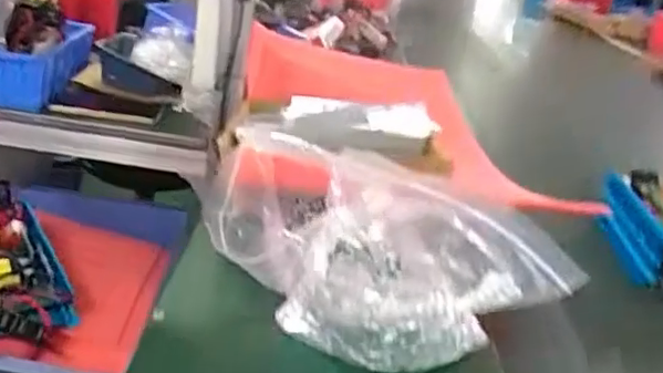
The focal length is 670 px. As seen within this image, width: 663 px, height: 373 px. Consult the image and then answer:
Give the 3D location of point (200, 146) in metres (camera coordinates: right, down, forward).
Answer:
(-0.186, -0.056, 0.924)

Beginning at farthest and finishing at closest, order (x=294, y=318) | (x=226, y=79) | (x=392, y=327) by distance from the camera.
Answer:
(x=226, y=79)
(x=294, y=318)
(x=392, y=327)

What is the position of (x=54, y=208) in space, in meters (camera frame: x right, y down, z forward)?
(-0.434, 0.036, 0.996)

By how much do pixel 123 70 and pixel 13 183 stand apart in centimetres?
24.5

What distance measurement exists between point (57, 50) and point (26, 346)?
21.28 inches

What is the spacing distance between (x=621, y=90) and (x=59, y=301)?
1.416 m

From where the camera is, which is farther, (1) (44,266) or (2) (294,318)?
(1) (44,266)

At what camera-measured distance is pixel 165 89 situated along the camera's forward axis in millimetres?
1023

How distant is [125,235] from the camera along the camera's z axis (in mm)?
1018

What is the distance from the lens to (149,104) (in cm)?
101.8

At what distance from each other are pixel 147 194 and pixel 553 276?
25.37 inches

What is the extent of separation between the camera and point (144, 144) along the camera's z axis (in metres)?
0.930

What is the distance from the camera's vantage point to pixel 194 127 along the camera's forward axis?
3.115 feet

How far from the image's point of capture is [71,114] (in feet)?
3.005

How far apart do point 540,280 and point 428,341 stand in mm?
88

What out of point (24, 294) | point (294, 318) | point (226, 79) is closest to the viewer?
point (294, 318)

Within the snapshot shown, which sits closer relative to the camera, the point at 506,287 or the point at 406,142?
the point at 506,287

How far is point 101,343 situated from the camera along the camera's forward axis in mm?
748

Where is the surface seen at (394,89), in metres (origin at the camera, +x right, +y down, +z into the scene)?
(0.095, -0.156, 1.084)

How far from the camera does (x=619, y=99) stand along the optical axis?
1.692 metres

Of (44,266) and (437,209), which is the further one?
(44,266)

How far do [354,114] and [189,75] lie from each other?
1.022 ft

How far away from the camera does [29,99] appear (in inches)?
35.04
